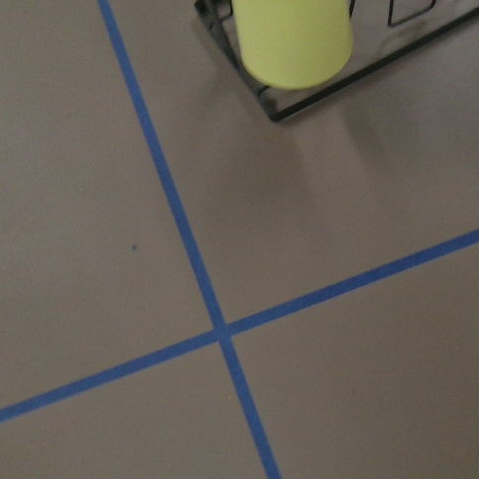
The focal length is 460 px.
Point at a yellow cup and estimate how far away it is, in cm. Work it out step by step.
Pixel: (295, 42)
Edge pixels: (239, 44), (352, 44)
Span in pixels = 352 - 239 = 113 px
Physical span ~ 7.2 cm
Depth = focal length * physical span / span in pixels = 460 * 7.2 / 113 = 29.3 cm
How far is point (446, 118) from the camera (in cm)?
38.7
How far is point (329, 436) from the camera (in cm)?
35.2
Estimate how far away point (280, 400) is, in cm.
35.8
